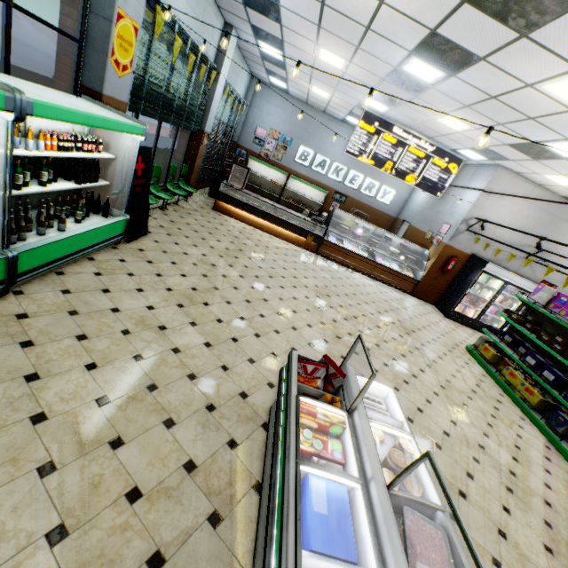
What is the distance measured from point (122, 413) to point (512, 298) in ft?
40.6

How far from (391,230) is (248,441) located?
46.4 feet

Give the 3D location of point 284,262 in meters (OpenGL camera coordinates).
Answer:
(0.01, 0.62, -8.12)

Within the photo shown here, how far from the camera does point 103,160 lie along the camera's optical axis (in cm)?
485

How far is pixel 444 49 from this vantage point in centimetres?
461

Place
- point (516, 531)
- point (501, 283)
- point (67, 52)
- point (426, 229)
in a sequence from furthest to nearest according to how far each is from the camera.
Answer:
1. point (426, 229)
2. point (501, 283)
3. point (67, 52)
4. point (516, 531)

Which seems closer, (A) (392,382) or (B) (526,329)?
(A) (392,382)

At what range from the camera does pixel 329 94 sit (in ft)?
32.8

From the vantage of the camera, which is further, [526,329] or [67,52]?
[526,329]

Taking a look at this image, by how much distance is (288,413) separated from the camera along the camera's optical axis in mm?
2303

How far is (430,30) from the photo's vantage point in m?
4.32

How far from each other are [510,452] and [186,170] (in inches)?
397

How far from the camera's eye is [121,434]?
2.39 m

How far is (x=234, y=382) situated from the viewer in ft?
11.2

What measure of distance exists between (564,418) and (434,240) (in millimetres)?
6873

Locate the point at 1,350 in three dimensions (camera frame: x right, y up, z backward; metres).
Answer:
(-2.59, -0.60, -2.60)

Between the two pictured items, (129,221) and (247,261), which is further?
(247,261)

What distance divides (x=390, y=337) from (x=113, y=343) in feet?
18.1

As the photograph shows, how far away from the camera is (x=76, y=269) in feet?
13.3

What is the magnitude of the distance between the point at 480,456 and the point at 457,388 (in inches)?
69.1

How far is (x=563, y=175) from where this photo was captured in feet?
24.4

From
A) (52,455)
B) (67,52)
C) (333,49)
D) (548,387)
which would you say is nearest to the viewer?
(52,455)

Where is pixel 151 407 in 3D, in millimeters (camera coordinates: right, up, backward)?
(-1264, -1179, -2705)
